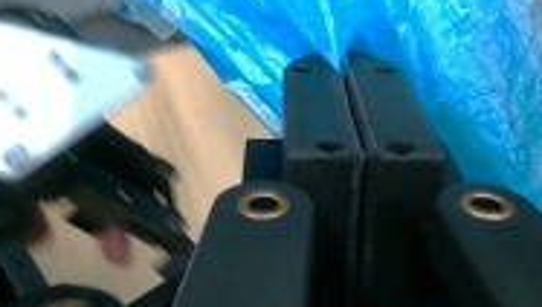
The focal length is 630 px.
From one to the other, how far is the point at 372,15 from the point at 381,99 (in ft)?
0.115

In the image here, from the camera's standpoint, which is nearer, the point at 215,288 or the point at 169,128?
the point at 215,288

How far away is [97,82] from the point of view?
199 millimetres

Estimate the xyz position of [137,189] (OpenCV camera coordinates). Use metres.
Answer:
(-0.053, 0.014, 0.256)

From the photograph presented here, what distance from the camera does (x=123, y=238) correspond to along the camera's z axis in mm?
271

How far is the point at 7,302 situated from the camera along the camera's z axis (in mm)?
220

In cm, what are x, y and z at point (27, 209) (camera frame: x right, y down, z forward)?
(-8.6, 1.9, 22.8)

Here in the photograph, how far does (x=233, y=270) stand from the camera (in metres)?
0.063

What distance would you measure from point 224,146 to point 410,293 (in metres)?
0.389

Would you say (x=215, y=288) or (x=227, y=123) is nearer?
(x=215, y=288)

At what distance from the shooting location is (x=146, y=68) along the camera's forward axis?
0.209m

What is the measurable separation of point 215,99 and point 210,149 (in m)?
0.047

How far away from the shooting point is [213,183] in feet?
1.476

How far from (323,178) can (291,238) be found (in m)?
0.014

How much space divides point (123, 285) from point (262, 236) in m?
0.363

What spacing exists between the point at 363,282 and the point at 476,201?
1.9cm

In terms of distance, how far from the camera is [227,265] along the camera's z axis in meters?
0.064

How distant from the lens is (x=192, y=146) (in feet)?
1.532

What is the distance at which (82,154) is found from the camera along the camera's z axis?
24.6cm

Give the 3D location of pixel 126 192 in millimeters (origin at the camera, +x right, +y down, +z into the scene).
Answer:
(-56, 15, 249)
